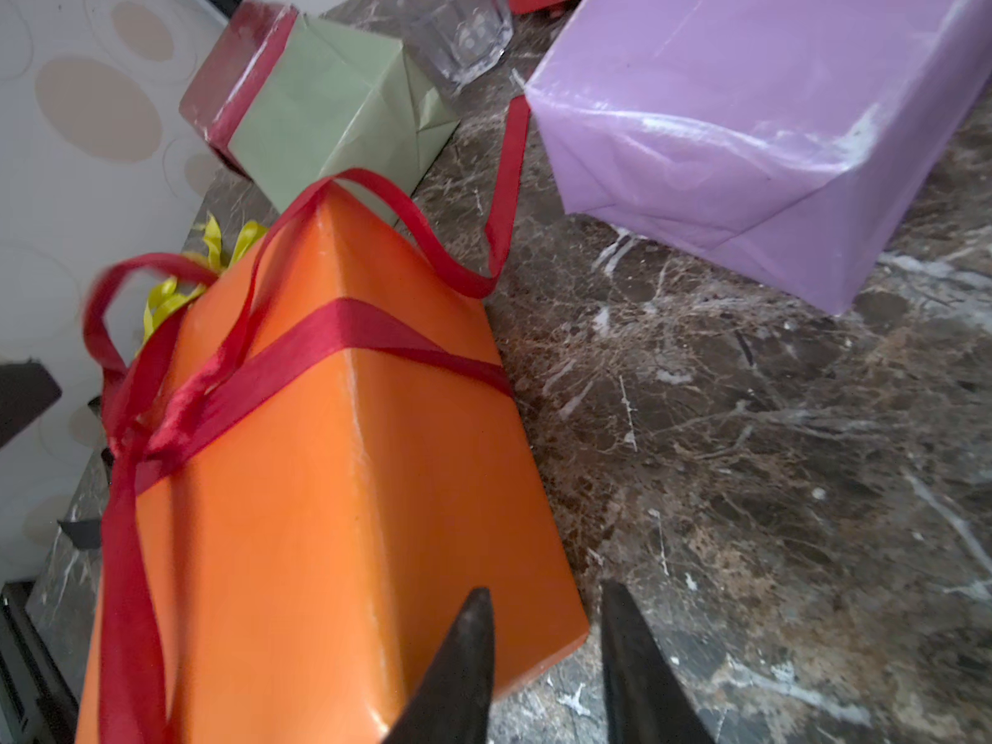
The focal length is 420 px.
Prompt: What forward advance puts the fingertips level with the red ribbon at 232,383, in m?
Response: 0.069 m

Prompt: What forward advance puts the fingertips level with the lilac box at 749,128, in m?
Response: 0.075 m

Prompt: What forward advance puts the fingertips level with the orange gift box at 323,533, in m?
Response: 0.018 m

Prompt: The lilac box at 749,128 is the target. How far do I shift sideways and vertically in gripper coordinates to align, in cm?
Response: right: 5.8 cm, up: 9.2 cm

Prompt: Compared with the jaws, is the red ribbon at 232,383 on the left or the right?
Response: left

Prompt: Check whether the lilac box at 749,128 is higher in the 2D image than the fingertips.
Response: yes

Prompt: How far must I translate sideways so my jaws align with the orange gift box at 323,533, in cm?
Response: left: 6.0 cm

